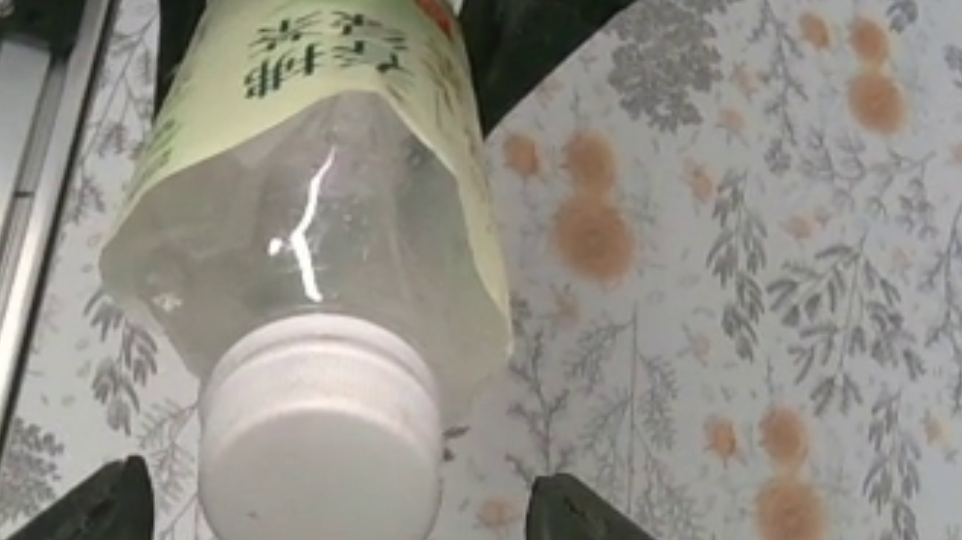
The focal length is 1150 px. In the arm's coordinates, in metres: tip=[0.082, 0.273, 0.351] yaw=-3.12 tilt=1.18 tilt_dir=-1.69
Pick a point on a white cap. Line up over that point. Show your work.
White cap: pixel (324, 419)
Going straight down, the gripper lands at: (338, 496)
Gap right in the picture ≈ -0.009 m
Gap up in the picture ≈ 0.005 m
Picture right, in the arm's axes = (cos(yaw), sin(yaw)) = (cos(-3.12), sin(-3.12)) = (-1.000, -0.022)
Picture up, in the arm's axes = (-sin(yaw), cos(yaw)) = (0.022, -1.000)
Move = gap right × picture right + gap up × picture up = -0.009 × (-1.000, -0.022) + 0.005 × (0.022, -1.000) = (0.009, -0.005) m
New position = tip + move = (0.082, 0.273) + (0.009, -0.005) = (0.091, 0.268) m
Length of the move = √(0.009² + (-0.005)²) = 0.010 m
Lined up to begin with (within 0.02 m)? 0.010 < 0.02, so yes
